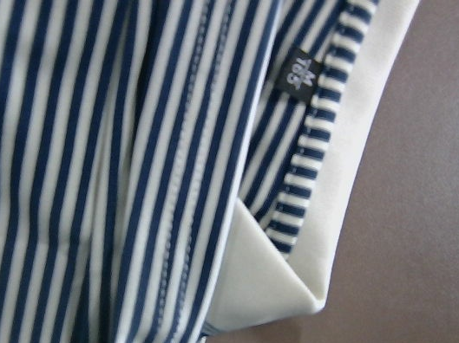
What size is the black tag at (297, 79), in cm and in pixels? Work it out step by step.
Real size ≈ 1.5 cm
Opposite edges: (290, 94), (310, 57)
Apparent size = sqrt((310 - 290)^2 + (94 - 57)^2) = 42 px
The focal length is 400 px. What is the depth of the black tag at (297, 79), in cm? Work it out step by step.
Distance = focal length * real size / apparent size = 400 * 1.5 / 42 = 14.3 cm
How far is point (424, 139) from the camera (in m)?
0.168
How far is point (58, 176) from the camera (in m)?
0.129
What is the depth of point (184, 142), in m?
0.128
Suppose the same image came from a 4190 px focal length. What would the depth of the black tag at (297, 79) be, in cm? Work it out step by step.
Distance = focal length * real size / apparent size = 4190 * 1.5 / 42 = 149.6 cm
